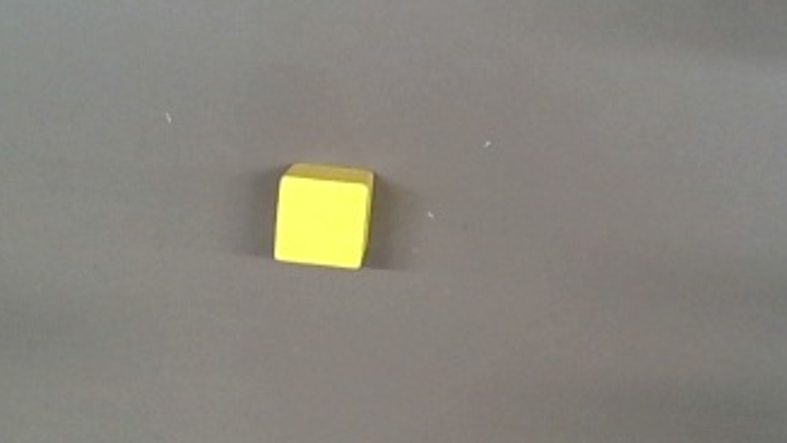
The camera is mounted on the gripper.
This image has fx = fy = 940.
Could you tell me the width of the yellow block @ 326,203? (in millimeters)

Approximately 51 mm.

